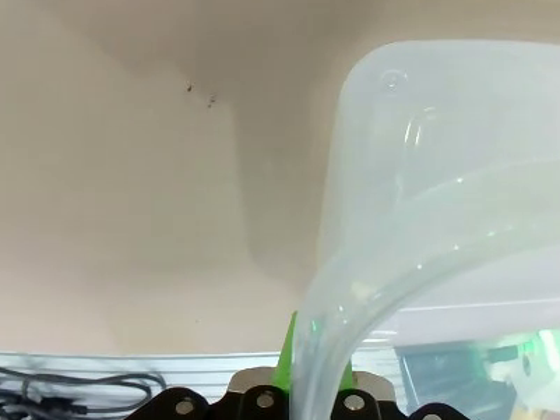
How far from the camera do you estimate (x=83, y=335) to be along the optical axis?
0.24 meters

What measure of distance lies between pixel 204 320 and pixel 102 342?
0.06 m

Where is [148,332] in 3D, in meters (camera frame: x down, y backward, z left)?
(0.061, -0.242, 0.066)

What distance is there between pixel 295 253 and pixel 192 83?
0.282 feet

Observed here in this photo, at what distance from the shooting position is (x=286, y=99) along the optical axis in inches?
6.29

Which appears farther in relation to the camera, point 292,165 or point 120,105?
point 292,165

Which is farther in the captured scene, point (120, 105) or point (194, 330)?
point (194, 330)

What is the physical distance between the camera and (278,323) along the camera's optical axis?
0.788 ft

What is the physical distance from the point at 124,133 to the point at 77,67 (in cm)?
2.8

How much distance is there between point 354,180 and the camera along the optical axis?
0.586 feet

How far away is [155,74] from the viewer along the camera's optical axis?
0.15 m

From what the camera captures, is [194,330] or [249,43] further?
[194,330]

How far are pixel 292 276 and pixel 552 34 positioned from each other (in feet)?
0.47

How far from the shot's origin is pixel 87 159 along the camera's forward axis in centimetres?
17.0

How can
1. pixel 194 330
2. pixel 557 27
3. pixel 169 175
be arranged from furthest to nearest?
pixel 194 330 → pixel 169 175 → pixel 557 27

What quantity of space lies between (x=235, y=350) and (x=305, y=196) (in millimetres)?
110

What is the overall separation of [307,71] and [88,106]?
72 mm

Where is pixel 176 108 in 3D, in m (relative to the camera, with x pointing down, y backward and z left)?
(-0.033, -0.159, 0.033)

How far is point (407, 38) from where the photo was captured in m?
0.15

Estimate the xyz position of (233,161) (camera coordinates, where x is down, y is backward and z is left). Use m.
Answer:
(-0.017, -0.175, 0.016)

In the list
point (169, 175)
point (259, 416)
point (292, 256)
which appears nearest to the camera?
point (259, 416)

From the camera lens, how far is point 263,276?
0.710 feet

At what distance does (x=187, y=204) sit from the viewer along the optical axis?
0.19 metres
